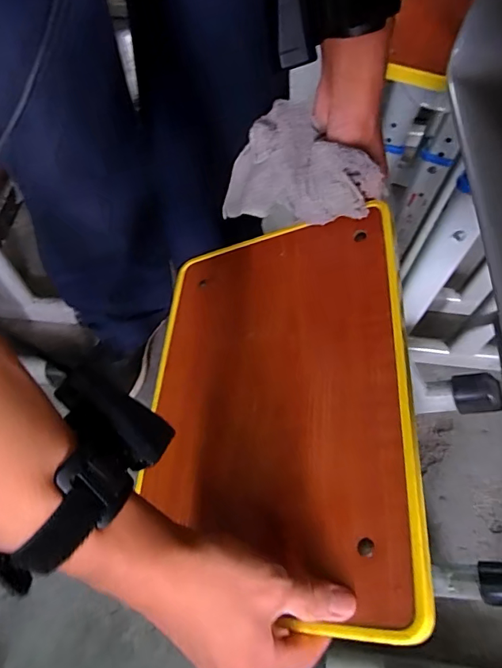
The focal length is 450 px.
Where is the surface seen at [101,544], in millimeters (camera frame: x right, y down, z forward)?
(-68, 96, 204)

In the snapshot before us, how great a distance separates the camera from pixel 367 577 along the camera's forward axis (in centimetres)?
27.1

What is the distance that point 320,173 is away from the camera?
37.6cm

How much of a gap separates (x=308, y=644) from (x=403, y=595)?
6.7 cm

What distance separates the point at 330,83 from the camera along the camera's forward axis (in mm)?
372

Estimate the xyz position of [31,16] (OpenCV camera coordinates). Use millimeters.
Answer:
(-180, -260, 365)

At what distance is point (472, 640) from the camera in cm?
66.3

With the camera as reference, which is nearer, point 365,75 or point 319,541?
point 319,541

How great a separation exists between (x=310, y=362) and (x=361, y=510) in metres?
0.121

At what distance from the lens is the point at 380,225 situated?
396 mm

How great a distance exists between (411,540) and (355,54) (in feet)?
1.153

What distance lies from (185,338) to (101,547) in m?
0.267

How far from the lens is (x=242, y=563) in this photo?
0.805ft

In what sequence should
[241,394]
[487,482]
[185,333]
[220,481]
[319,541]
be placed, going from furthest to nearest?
[487,482]
[185,333]
[241,394]
[220,481]
[319,541]

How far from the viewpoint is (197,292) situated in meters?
0.478

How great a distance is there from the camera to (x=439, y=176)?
0.781 metres

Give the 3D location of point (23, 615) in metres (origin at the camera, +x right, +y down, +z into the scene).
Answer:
(-0.337, 0.418, 0.661)

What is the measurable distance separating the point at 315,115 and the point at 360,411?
27.0cm

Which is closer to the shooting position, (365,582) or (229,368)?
(365,582)

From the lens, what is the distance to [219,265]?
48.6 centimetres

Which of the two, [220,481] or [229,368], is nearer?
[220,481]

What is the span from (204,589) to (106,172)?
1.449 feet

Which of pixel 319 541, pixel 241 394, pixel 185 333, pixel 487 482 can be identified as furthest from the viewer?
pixel 487 482
